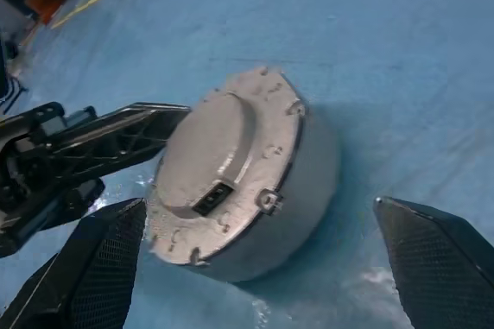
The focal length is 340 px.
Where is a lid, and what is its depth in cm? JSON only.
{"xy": [218, 171], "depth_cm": 13.3}
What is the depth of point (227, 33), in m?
0.314
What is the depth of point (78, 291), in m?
0.061
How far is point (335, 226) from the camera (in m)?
0.157
